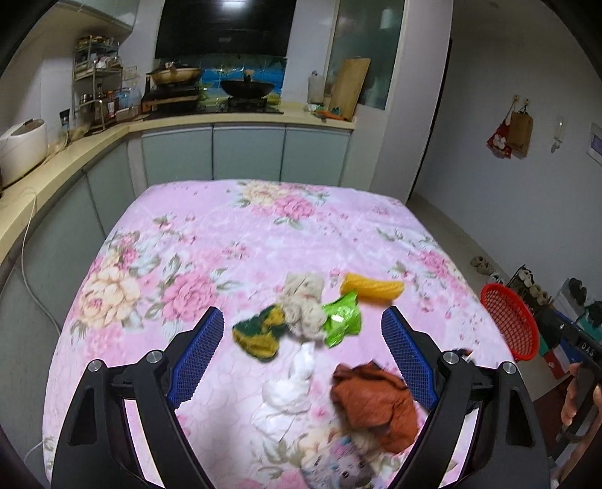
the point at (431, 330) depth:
0.270 m
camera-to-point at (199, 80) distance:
1.114 m
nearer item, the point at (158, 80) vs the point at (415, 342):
the point at (415, 342)
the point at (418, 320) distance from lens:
0.283 m
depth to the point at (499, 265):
1.519 m
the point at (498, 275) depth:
1.395 m
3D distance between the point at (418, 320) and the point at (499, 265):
2.046 m
